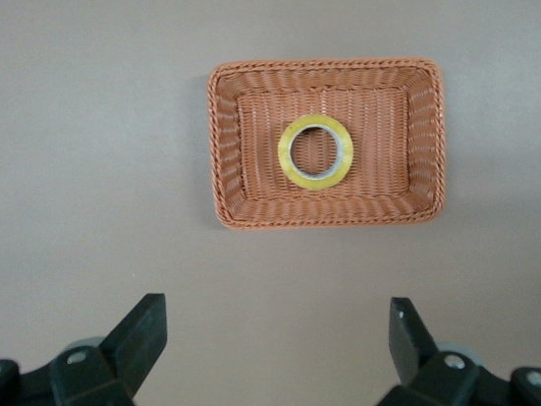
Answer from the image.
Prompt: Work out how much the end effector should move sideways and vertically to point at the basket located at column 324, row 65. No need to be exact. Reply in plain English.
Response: You'd go 4 centimetres to the right and 18 centimetres up.

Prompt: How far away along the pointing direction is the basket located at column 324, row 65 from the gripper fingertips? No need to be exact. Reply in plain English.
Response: About 40 centimetres, forward only.

